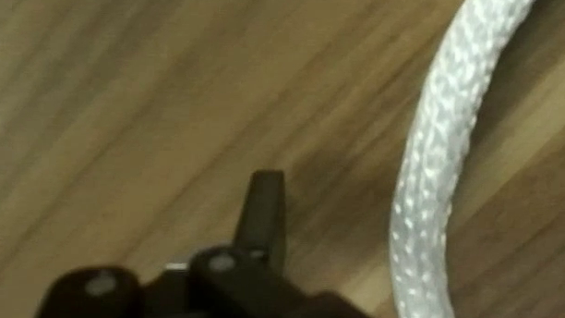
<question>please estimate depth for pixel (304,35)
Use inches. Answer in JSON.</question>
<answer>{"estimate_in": 6.4}</answer>
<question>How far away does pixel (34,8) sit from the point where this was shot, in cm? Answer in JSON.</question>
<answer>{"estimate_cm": 16.7}</answer>
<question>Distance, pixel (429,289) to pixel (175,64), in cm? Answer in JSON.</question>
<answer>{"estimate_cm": 8.2}</answer>
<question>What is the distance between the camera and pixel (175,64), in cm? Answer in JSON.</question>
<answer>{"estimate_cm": 16.7}</answer>
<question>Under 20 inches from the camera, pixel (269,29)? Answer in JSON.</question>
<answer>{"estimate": true}</answer>
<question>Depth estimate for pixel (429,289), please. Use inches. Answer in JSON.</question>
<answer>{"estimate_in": 6.3}</answer>
